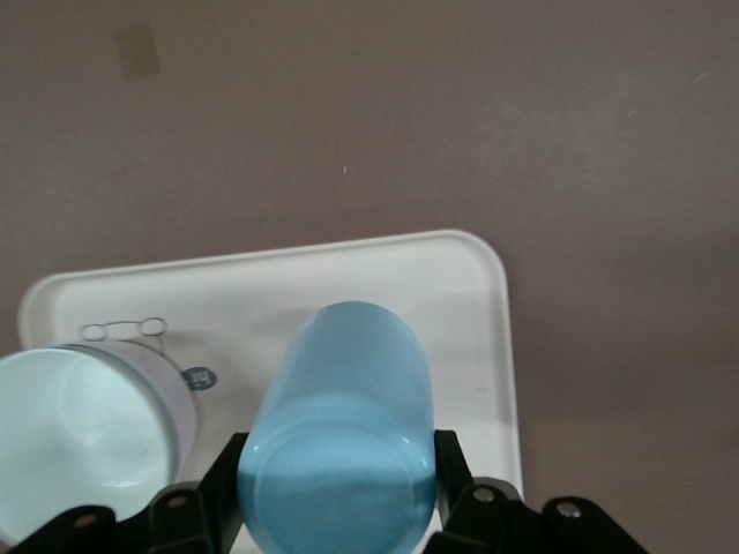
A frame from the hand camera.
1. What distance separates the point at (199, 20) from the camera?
~265 mm
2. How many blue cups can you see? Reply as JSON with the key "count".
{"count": 1}
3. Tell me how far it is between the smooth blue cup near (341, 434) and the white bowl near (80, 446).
~251 mm
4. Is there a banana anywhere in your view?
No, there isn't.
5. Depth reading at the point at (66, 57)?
~272 mm
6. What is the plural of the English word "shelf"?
The plural of "shelf" is "shelves".
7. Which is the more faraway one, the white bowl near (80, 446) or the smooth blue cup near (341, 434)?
the white bowl
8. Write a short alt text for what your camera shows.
A light blue cup between black gripper fingers, beside a white round container, over a pale tray on a brown surface.
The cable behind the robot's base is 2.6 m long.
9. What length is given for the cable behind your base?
2.6 m
